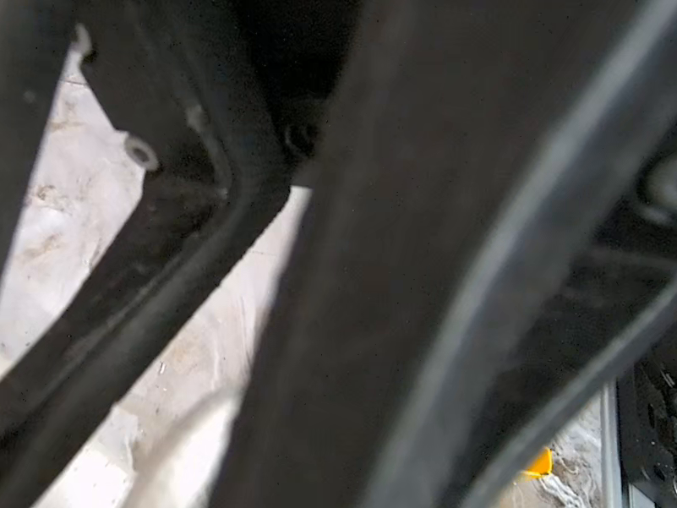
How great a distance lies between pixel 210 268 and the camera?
0.077 meters

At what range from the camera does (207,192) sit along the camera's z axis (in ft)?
0.252

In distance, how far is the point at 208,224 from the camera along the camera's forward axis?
0.253 ft

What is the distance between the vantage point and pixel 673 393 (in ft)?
1.359

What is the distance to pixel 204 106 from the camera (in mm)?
68
